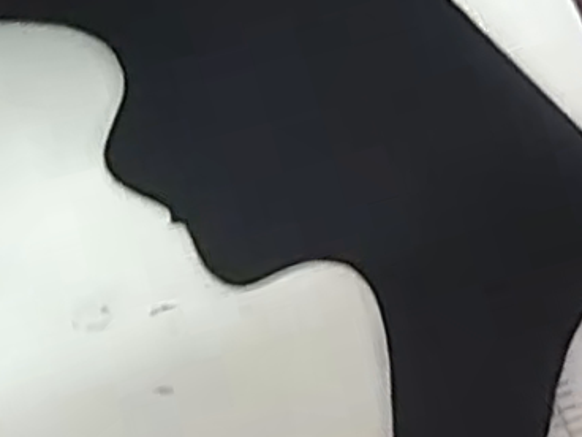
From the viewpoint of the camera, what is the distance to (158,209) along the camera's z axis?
0.276 meters

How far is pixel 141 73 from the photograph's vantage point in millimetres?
278

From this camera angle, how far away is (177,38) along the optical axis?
0.915ft

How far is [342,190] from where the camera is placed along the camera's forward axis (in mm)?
279

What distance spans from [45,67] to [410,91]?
0.102 metres

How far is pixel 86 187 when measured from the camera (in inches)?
10.86

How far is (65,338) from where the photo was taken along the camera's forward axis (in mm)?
276

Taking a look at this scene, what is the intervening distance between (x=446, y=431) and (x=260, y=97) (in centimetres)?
10.3

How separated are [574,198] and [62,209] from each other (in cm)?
13.9

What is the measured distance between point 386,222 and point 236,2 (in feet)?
0.246

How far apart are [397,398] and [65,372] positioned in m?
0.089

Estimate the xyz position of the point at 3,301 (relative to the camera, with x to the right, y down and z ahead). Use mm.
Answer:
(-78, 22, 275)

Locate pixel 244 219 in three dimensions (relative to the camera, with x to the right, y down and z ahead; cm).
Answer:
(-1.3, 0.0, 27.7)

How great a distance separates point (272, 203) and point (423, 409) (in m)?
0.068

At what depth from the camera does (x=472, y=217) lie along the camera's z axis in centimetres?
27.6

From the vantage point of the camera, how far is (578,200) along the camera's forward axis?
0.272m

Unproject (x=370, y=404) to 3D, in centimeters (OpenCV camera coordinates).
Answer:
(2.1, 4.9, 27.1)

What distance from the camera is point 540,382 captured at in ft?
0.883
